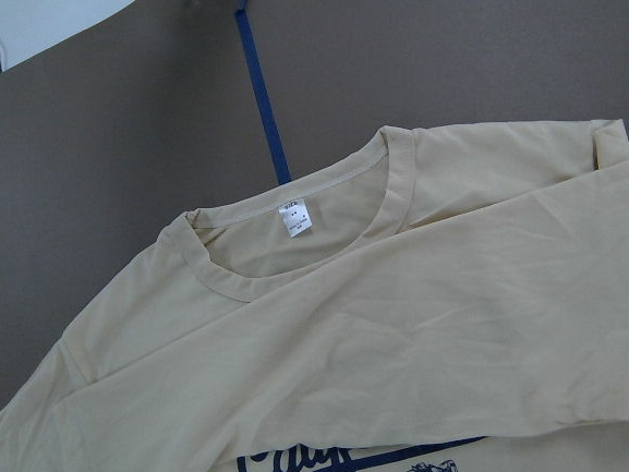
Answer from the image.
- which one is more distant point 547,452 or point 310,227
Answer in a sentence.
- Point 310,227 is further away.
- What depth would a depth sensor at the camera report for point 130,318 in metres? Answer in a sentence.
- Its depth is about 0.394 meters.
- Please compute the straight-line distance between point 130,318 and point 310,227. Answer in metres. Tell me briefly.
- Close to 0.159 meters.
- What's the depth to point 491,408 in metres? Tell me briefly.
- 0.301 meters from the camera.
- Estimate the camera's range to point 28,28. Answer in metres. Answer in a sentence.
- Its depth is about 0.649 meters.
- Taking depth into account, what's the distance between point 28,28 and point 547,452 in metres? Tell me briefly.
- approx 0.730 meters
